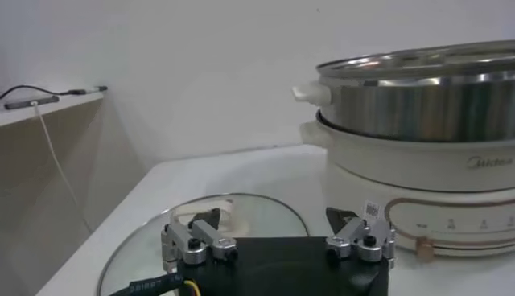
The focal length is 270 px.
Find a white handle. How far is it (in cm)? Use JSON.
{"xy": [311, 92], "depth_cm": 34.1}
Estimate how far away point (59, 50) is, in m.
0.635
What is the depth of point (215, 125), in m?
0.699
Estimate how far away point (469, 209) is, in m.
0.268
